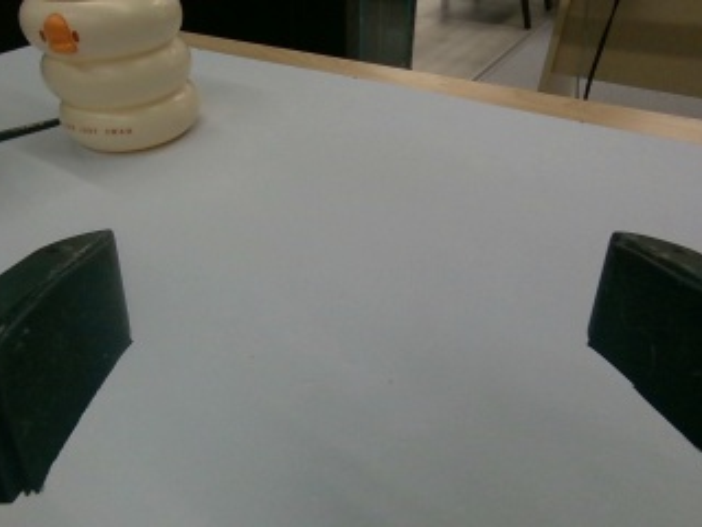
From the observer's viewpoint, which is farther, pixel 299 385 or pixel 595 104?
pixel 595 104

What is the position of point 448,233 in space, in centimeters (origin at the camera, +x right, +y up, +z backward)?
(5.4, 1.6, -26.6)

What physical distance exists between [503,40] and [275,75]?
2.774 m

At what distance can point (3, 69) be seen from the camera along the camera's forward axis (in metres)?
0.492

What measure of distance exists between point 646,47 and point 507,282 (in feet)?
4.577

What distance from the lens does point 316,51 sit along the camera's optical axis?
1540mm

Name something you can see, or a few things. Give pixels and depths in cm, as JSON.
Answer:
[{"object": "pot", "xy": [110, 71], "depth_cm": 30.2}]

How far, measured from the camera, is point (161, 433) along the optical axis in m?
0.175

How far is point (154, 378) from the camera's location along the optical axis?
0.194 m

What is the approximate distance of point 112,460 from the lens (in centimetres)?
16.8

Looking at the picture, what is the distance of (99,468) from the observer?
16.5 cm

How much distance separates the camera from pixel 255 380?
19.3cm

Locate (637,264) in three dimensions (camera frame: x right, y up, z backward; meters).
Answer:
(0.048, 0.000, -0.082)

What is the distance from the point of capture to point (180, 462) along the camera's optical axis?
0.548 ft

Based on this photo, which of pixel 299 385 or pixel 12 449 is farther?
pixel 299 385

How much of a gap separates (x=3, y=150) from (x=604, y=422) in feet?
1.378

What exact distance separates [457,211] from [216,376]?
166 mm

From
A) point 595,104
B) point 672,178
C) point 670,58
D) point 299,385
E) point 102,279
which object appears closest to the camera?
point 102,279
